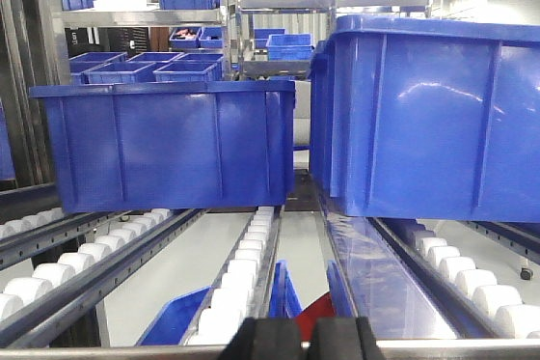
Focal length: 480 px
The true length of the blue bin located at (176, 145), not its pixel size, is 0.319 metres.
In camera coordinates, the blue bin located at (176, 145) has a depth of 0.633 metres.
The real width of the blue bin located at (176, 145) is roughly 0.165 metres.
